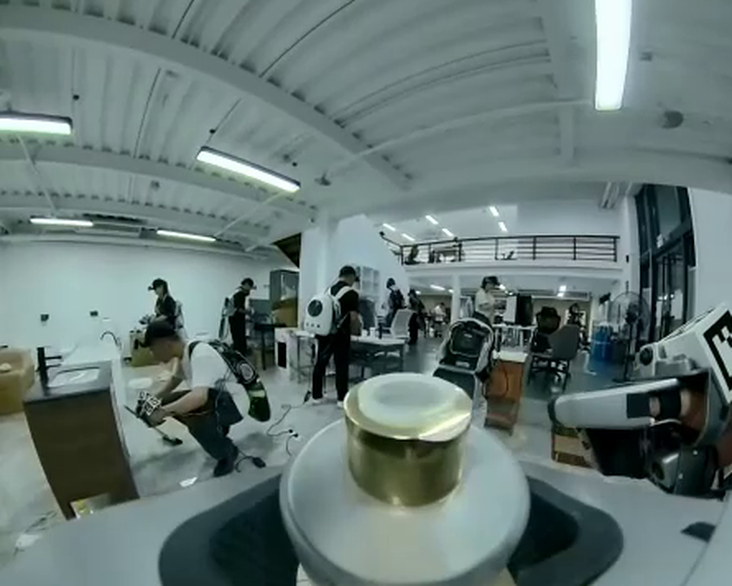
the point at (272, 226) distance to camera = 18.3 ft
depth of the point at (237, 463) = 5.0 ft
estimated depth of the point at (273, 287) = 19.2 ft
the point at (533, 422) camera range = 6.9 ft
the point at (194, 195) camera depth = 12.7 ft
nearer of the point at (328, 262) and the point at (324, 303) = the point at (324, 303)
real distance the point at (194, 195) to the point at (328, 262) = 8.5 ft
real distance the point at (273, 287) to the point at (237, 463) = 15.3 ft
